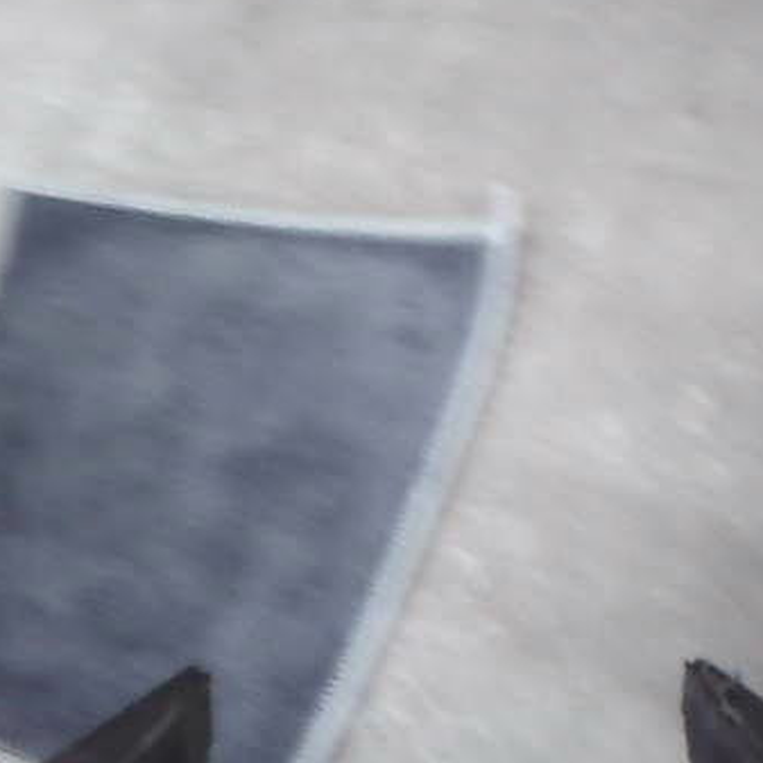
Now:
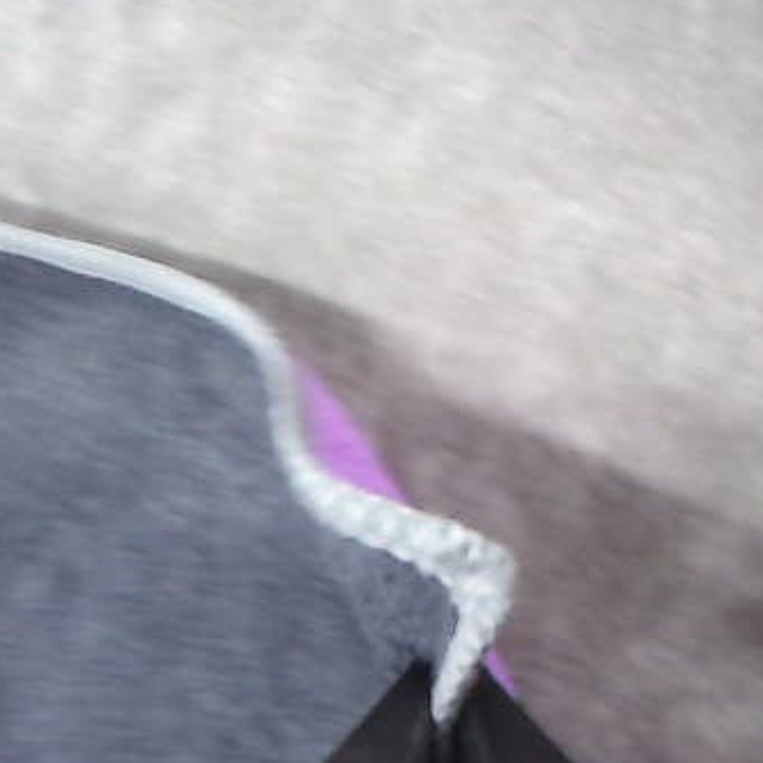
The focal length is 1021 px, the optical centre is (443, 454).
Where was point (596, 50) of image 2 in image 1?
[460, 130]
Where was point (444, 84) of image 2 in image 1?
[399, 145]
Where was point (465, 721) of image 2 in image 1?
on the gripper
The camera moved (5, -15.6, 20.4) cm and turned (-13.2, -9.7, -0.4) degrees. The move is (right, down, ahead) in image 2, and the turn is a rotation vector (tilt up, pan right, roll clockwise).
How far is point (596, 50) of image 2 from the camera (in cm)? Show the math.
Same point in image 1: (460, 130)
Lens distortion: small
Without the rotation = (460, 130) rotated by (13.2, 9.7, 0.4) degrees = (651, -164)
Parallax in y = -164 − 50 = -214 px
Pixels from centre = -164 − 454 = -618 px
Depth = (focal length × move down − pixels from centre × move ahead) ÷ parallax = (1021 × (-15.6) − (-618) × 20.4) ÷ (-214) = (-15927.6 − (-12607.2)) ÷ (-214) = -3320.4 ÷ (-214) = 15.5 cm
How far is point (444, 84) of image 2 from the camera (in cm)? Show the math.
Same point in image 1: (399, 145)
Lens distortion: small
Without the rotation = (399, 145) rotated by (13.2, 9.7, 0.4) degrees = (581, -140)
Parallax in y = -140 − 84 = -224 px
Pixels from centre = -140 − 454 = -594 px
Depth = (focal length × move down − pixels from centre × move ahead) ÷ parallax = (1021 × (-15.6) − (-594) × 20.4) ÷ (-224) = (-15927.6 − (-12117.6)) ÷ (-224) = -3810 ÷ (-224) = 17.0 cm
